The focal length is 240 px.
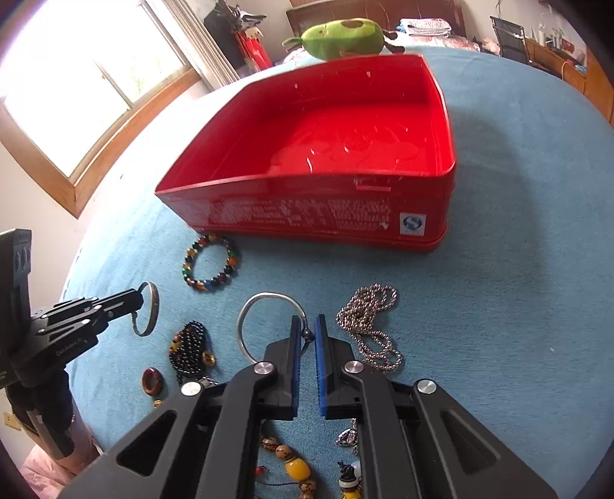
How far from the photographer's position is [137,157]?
0.592 metres

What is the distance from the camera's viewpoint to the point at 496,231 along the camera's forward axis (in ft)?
0.426

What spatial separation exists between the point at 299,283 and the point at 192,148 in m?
0.196

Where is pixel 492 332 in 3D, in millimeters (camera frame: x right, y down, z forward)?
(113, 43, 106)

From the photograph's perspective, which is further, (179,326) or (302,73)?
(302,73)

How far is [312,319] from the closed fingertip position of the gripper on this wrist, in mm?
23

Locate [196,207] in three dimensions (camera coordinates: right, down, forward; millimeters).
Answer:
(-95, -47, 186)

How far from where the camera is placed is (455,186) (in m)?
0.158

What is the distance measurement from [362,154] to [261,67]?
231.8 centimetres

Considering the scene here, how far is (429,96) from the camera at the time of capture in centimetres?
19.4

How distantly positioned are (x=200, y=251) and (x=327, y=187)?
159 millimetres

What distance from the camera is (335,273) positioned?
161 millimetres

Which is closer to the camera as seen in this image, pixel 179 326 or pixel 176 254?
pixel 179 326

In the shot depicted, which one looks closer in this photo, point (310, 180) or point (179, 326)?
point (310, 180)

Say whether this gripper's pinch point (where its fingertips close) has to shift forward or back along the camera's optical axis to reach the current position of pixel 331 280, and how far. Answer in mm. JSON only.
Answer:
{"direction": "forward", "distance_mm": 31}

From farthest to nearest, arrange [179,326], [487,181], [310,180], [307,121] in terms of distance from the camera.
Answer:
[307,121]
[179,326]
[487,181]
[310,180]

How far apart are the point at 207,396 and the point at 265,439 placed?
3.51 inches

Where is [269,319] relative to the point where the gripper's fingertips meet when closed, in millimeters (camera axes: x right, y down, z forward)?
(-27, 4, 34)

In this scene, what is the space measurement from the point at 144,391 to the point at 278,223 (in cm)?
20.5

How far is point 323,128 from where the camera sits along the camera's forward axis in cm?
25.1

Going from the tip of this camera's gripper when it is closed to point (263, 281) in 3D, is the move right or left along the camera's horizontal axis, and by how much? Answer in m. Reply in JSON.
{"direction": "left", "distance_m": 0.034}

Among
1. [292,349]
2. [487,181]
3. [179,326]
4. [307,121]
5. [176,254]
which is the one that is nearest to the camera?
[292,349]

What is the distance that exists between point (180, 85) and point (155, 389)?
2.052m

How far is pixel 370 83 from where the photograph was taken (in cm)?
22.7

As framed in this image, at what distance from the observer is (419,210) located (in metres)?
0.113

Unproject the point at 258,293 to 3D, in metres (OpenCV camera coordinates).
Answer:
(-0.036, 0.023, 0.175)

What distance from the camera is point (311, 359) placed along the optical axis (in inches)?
5.55
